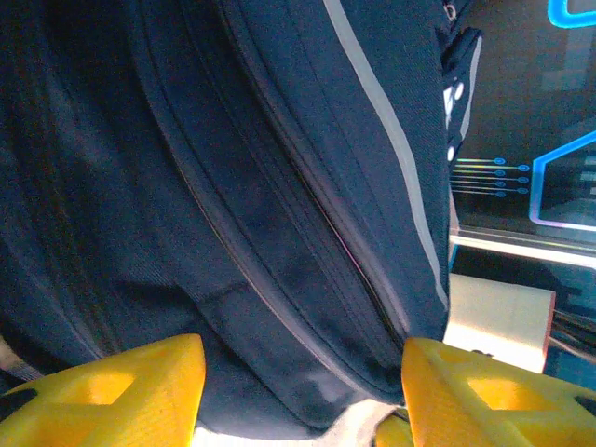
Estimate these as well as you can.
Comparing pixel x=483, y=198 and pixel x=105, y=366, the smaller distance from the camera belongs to pixel x=105, y=366.
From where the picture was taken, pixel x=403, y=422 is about 20.1 centimetres away.
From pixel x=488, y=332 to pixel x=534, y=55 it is 42.5 centimetres.
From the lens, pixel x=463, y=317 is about 63.3 centimetres away.
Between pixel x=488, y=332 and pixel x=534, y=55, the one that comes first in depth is pixel x=534, y=55.
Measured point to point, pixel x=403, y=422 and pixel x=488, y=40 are 48.0 centimetres apart.
